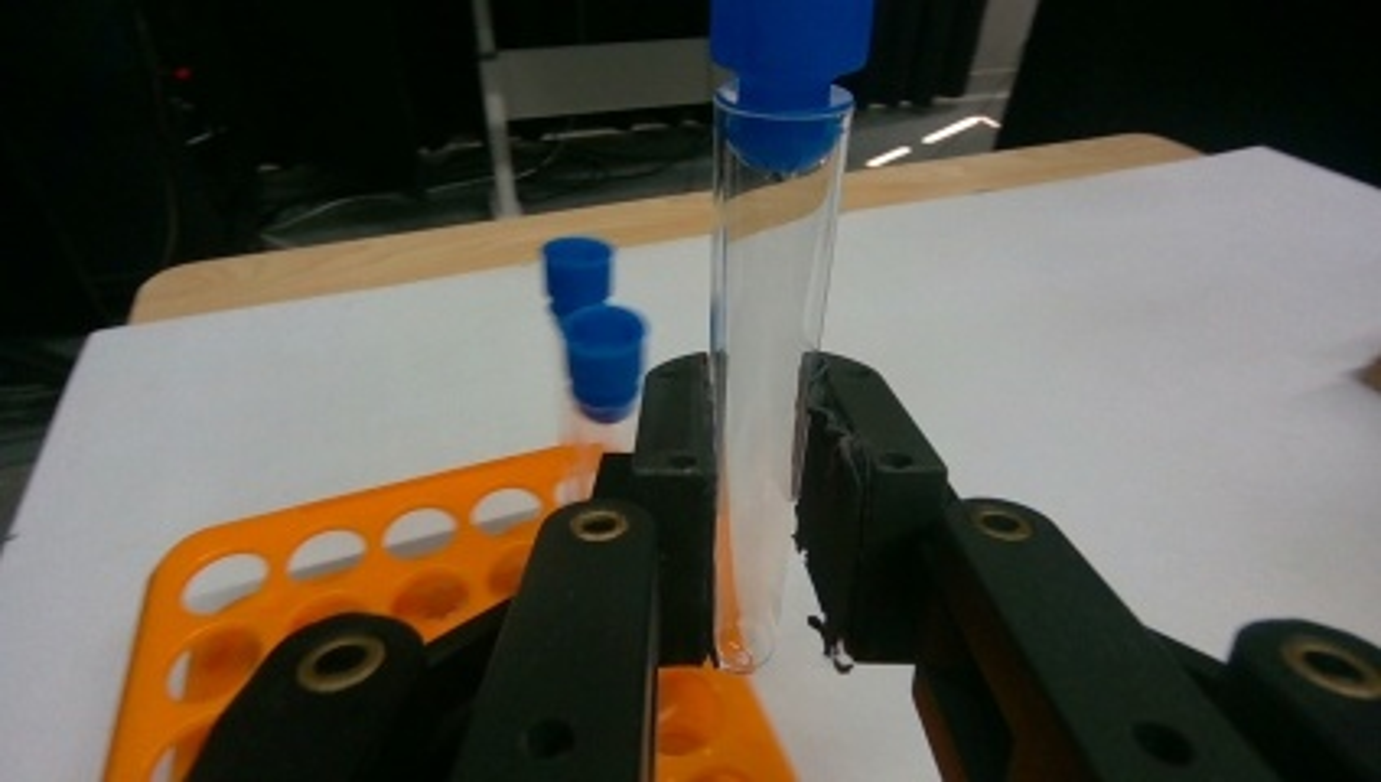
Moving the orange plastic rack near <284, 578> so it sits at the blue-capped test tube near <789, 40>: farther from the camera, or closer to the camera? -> Closer
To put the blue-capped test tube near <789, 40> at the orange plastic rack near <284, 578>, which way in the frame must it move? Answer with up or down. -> Down
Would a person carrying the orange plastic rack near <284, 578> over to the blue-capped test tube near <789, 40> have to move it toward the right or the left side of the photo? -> Right
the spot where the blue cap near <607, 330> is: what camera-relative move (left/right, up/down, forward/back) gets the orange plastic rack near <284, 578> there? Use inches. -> Right: 3.2 inches, up: 2.2 inches, back: 1.3 inches
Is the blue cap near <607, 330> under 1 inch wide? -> Yep
